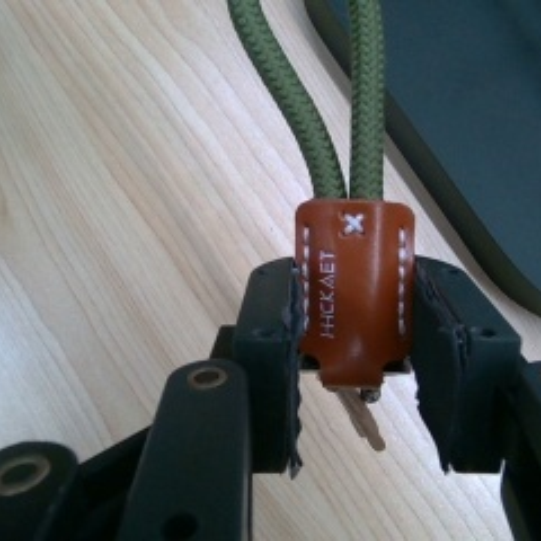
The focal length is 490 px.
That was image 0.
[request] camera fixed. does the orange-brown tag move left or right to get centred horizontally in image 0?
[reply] left
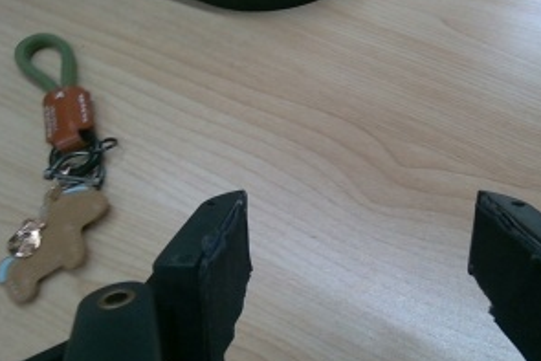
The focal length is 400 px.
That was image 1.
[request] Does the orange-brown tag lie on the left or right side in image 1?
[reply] left
